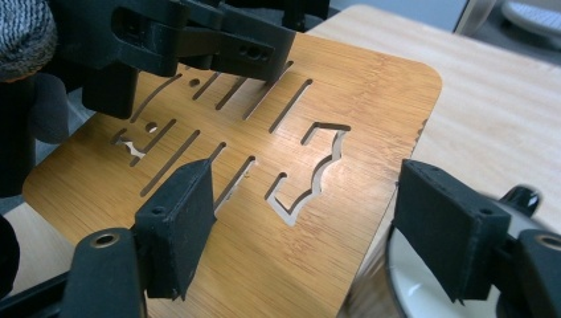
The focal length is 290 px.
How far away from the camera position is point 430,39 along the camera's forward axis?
439mm

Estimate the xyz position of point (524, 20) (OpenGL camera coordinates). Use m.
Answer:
(1.295, 0.729, -1.510)

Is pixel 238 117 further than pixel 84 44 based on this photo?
Yes

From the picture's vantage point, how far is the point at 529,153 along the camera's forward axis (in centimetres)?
29.2

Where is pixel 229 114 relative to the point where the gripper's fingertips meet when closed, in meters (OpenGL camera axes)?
(-0.029, 0.025, -0.006)

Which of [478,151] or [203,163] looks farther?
[478,151]

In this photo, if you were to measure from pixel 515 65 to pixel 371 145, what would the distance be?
436 mm

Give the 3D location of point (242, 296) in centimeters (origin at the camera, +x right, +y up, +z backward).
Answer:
(-1.1, -3.9, -8.2)

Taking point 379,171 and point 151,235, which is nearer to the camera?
point 151,235

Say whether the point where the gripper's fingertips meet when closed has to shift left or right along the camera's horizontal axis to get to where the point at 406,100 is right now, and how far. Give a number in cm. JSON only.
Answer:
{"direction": "right", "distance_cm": 3.7}

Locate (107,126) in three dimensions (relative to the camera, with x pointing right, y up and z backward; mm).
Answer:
(-78, 15, -129)

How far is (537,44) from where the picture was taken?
1.533 meters

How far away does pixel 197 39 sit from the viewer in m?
0.090

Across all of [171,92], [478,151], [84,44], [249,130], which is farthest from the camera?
[478,151]

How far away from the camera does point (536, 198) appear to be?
6.36 inches

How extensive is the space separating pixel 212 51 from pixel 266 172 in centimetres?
4.7

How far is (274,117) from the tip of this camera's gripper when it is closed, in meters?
0.025

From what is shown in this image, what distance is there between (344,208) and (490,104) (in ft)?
1.157

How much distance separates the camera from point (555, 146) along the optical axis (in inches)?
11.74

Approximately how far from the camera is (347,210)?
8.9 centimetres

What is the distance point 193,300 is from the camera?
0.084 meters

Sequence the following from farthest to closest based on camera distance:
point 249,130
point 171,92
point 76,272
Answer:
point 171,92 → point 249,130 → point 76,272

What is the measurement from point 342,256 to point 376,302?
0.263 ft

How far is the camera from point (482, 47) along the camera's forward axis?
0.424m

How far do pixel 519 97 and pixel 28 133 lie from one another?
1.536 ft

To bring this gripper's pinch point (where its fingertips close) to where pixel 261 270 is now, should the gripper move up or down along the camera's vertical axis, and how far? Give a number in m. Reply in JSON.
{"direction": "down", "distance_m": 0.027}

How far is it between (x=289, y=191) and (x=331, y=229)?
18mm
